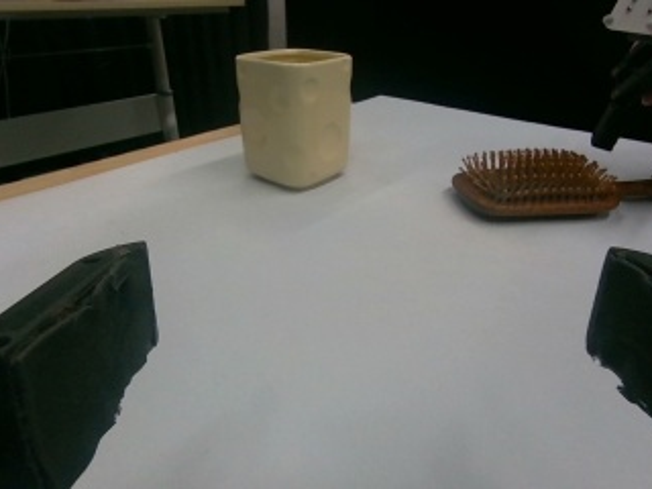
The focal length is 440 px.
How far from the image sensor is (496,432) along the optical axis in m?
0.187

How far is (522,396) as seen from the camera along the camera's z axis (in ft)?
0.666

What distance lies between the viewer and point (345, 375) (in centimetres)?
21.3

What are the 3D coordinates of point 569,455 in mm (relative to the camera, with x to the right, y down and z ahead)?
(99, 86, 178)

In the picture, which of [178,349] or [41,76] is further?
[41,76]

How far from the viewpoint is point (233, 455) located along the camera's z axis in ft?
0.579

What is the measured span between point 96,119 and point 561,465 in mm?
1849

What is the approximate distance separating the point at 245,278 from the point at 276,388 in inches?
3.71

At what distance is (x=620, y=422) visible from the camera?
0.191 metres

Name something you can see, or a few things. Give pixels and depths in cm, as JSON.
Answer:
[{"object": "hairbrush", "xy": [534, 186], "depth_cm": 35.7}, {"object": "cup", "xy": [294, 117], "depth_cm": 36.4}]

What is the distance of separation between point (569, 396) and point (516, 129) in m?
0.462

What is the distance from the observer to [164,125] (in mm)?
1807

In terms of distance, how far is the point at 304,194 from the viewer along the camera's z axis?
0.399m

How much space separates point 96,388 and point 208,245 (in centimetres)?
25.1

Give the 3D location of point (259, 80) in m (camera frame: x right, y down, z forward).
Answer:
(-0.055, -0.136, 0.367)

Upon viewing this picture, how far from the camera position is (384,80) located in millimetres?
1482

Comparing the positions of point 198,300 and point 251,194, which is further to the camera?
point 251,194

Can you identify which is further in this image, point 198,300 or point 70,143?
point 70,143
